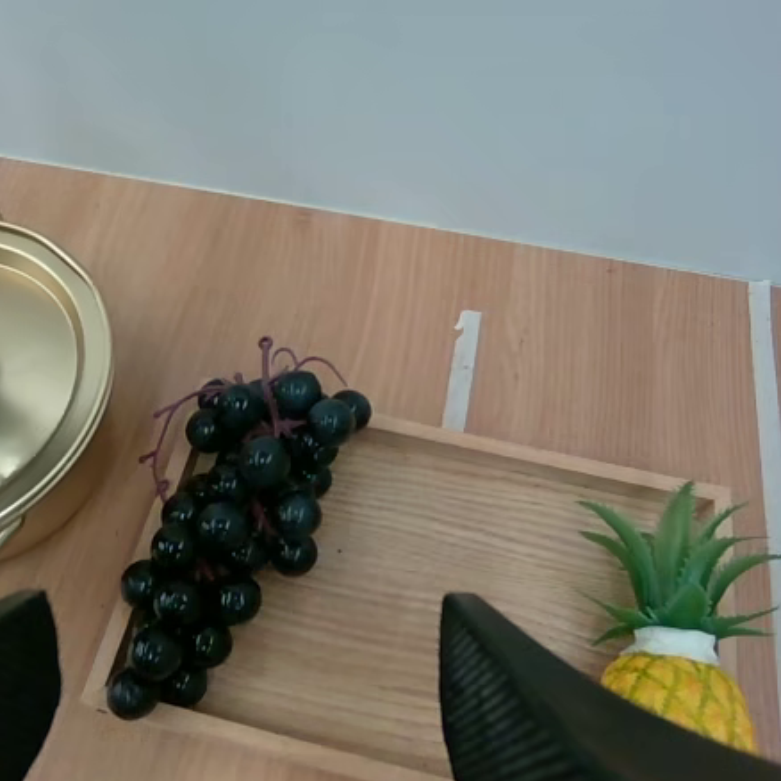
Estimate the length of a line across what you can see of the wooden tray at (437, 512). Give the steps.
Actual size ≈ 15.7 cm
Edges: (363, 778), (444, 430)
Apparent size = sqrt((444 - 363)^2 + (778 - 430)^2) = 357 px
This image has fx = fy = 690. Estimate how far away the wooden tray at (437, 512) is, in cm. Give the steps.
Distance from the camera = focal length * actual size / apparent size = 690 * 15.7 / 357 = 30.3 cm
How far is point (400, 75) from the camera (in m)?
0.339
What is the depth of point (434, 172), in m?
0.388
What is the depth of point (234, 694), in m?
0.296
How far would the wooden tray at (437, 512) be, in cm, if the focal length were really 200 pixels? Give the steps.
Distance from the camera = focal length * actual size / apparent size = 200 * 15.7 / 357 = 8.8 cm
